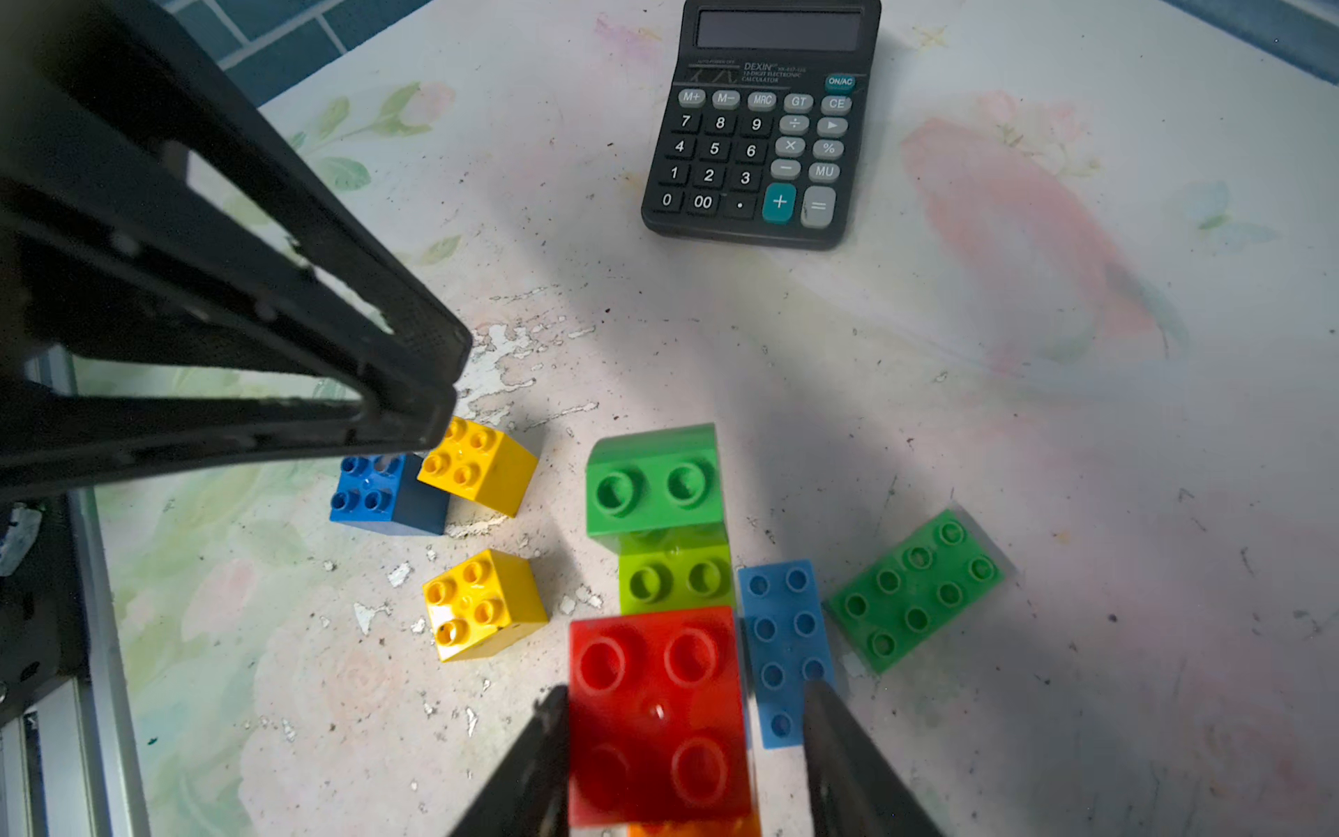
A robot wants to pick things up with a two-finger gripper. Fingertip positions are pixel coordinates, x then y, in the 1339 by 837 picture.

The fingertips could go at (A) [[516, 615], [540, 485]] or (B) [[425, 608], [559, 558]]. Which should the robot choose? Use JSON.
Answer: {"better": "B", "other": "finger_hits_object"}

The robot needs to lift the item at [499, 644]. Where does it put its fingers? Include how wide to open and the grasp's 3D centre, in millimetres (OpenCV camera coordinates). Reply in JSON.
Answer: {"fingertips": [[451, 695], [543, 527]], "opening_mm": 77, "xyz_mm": [-82, 76, 219]}

